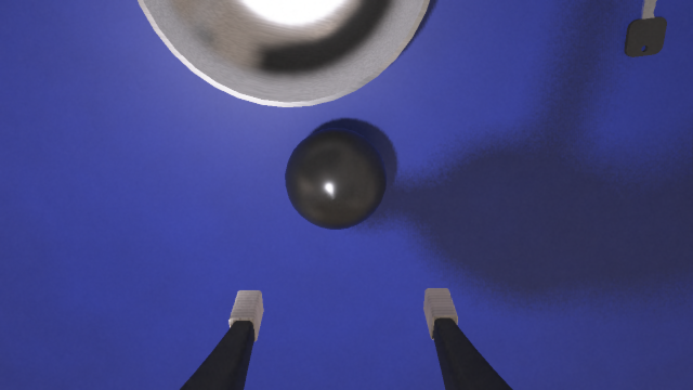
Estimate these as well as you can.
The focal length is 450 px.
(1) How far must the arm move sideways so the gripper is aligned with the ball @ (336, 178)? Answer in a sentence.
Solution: That's 4 millimetres left.
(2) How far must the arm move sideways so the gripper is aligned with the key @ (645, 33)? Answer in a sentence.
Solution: That's 193 millimetres right.
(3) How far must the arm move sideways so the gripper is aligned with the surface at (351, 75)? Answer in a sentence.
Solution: That's 6 millimetres right.
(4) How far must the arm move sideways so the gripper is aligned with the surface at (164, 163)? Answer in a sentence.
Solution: That's 130 millimetres left.
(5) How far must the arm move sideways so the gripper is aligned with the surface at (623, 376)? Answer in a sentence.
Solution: That's 261 millimetres right.
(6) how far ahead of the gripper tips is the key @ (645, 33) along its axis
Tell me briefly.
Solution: About 159 millimetres along the axis.
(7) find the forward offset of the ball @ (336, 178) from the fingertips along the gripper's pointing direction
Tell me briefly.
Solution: Still 100 millimetres.
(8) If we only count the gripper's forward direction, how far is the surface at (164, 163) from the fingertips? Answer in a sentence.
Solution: That'd be 166 millimetres.
